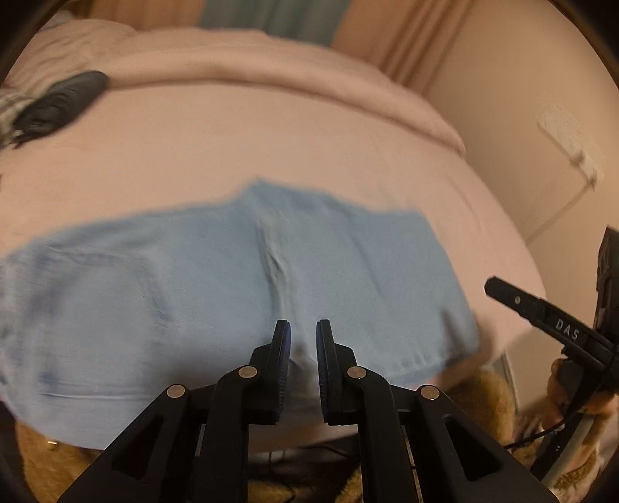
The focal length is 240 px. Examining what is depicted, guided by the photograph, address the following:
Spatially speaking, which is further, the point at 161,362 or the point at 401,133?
the point at 401,133

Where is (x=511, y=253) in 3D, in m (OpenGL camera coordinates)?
(0.491, 0.025, -0.419)

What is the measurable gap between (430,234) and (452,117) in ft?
4.422

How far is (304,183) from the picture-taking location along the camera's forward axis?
0.944ft

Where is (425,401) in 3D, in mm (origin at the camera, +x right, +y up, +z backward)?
(37, -43, -58)

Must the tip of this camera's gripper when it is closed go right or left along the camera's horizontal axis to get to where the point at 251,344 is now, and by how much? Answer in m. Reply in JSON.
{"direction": "left", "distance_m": 0.039}

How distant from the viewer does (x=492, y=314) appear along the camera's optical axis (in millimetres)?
268

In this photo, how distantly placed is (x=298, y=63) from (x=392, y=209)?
55.4cm

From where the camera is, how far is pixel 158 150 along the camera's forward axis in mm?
249

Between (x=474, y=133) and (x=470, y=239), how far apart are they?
110.0cm

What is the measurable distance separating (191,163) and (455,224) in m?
0.430

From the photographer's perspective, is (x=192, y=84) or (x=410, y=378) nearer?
(x=410, y=378)

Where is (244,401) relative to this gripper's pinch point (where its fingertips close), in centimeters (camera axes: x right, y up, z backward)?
(-1.9, -0.7, 6.9)

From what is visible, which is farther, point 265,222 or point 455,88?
point 455,88

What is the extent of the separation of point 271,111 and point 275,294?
1.293ft

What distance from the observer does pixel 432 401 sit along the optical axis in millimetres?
58

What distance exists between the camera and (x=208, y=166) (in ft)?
0.842

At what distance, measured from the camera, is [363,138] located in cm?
44.8

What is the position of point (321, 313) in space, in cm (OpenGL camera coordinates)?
(1.1, -4.1, -19.0)

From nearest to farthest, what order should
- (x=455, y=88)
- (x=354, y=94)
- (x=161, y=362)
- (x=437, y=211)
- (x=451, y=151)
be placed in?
(x=161, y=362) < (x=437, y=211) < (x=354, y=94) < (x=451, y=151) < (x=455, y=88)

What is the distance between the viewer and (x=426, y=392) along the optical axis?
2.45 inches

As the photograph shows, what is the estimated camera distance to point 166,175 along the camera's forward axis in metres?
0.228

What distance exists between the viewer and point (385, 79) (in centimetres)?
87.1

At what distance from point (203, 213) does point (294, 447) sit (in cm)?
20.7

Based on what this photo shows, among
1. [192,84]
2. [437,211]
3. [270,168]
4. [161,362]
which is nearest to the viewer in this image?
[161,362]

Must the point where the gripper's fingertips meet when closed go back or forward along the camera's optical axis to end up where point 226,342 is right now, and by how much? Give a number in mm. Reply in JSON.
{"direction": "forward", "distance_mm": 23}

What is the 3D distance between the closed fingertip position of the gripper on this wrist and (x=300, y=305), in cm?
5.8
